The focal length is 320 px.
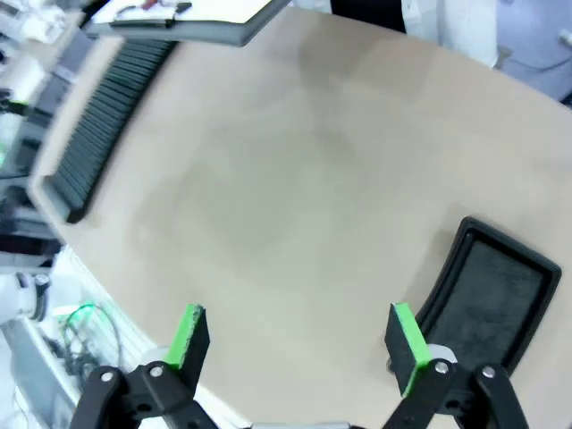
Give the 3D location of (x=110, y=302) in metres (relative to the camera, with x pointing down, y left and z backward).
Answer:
(0.206, 0.445, -0.702)

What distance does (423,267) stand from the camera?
13.50 inches

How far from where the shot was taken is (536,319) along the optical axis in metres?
0.261

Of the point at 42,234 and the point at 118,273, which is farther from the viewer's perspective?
the point at 42,234

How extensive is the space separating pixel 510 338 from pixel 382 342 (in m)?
0.153

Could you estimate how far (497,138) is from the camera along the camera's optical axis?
33.1 cm

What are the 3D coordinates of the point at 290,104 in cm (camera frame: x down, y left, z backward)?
(-16.4, -0.4, -43.3)

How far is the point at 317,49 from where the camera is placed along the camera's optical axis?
0.433 m

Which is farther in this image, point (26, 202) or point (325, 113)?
point (26, 202)

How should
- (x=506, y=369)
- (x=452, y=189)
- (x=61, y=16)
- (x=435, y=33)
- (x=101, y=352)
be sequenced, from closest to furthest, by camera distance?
(x=506, y=369), (x=452, y=189), (x=435, y=33), (x=101, y=352), (x=61, y=16)

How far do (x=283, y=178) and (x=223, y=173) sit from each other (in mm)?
93

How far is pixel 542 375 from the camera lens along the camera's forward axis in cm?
26.2

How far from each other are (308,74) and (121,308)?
1.594 ft

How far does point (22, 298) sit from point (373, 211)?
0.791m

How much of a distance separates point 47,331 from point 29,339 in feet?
0.717

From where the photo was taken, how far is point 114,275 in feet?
1.660

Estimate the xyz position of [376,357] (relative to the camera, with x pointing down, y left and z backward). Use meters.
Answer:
(0.160, -0.104, -0.344)

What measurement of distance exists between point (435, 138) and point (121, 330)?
761 millimetres

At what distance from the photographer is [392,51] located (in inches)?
15.52

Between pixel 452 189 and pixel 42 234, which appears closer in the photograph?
pixel 452 189

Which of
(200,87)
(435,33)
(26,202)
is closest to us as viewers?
(435,33)

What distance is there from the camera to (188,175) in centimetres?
47.6

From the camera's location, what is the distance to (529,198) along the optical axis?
30.7cm
